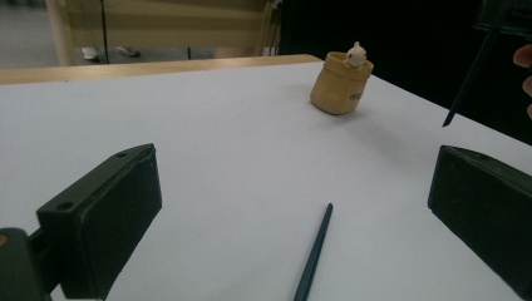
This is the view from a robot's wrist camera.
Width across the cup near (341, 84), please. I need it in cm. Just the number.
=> 7.0
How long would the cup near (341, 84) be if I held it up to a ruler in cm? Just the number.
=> 10.4
